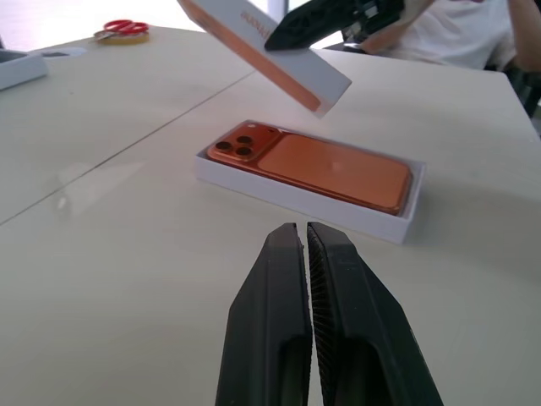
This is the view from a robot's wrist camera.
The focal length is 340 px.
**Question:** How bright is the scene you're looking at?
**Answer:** Brightly lit, washed out at the top

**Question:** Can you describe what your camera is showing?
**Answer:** An orange phone with a triple camera lies in an open white box on a pale table, while a dark gripper holds the box's lid above it, red-handled scissors rest in the background, and my own black gripper fingers are in the foreground.

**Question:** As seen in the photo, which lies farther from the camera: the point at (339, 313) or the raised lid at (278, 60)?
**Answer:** raised lid at (278, 60)

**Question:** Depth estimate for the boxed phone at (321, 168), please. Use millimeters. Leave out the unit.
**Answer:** 263

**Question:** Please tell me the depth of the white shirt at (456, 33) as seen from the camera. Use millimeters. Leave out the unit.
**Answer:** 945

